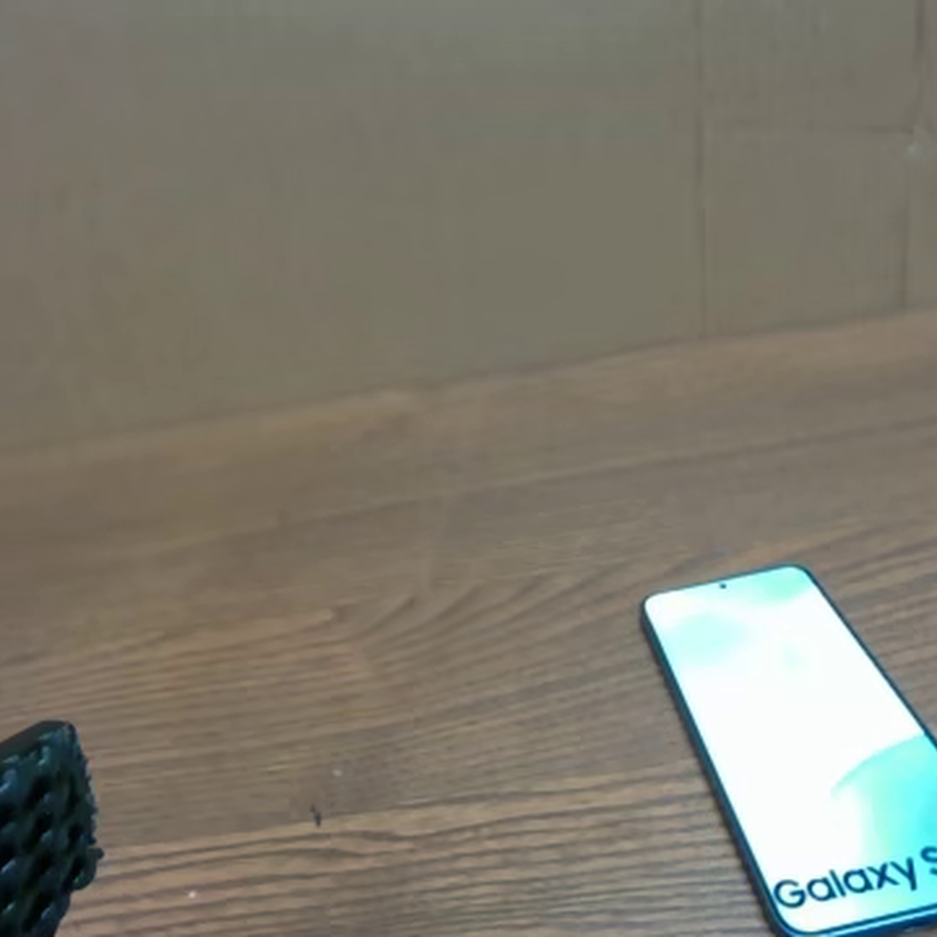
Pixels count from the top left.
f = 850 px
- How far is it, along the gripper's heading, from the fingertips to the phone in millimeters?
- 136 mm
- Operator question: is the phone on the right of the gripper? True or false?
- True
